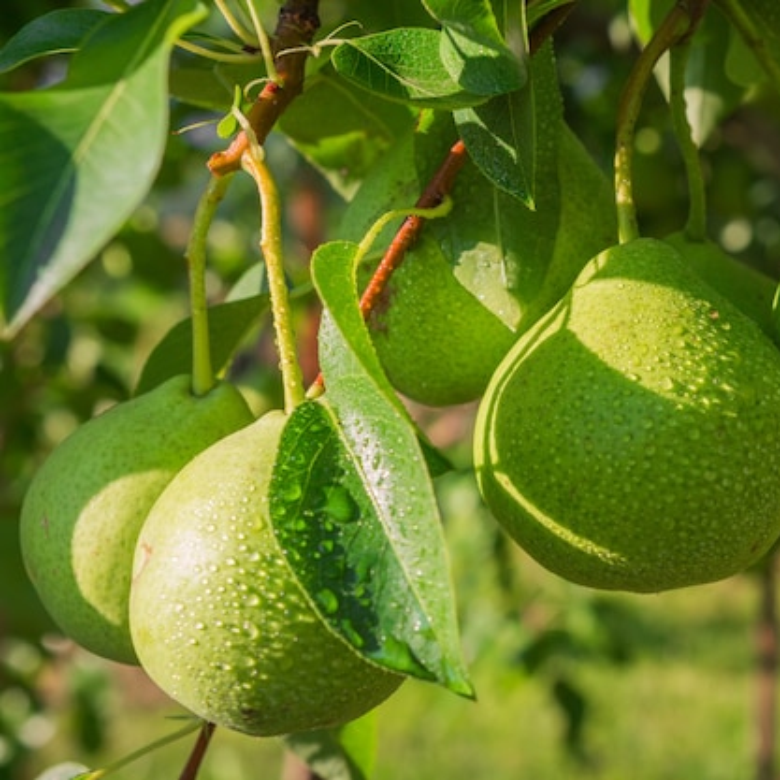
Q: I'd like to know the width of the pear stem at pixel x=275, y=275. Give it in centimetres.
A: 0.4
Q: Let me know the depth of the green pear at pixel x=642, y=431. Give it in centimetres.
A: 50.8
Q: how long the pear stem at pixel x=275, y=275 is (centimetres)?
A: 6.2
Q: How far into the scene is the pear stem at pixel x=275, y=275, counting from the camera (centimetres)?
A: 50.8
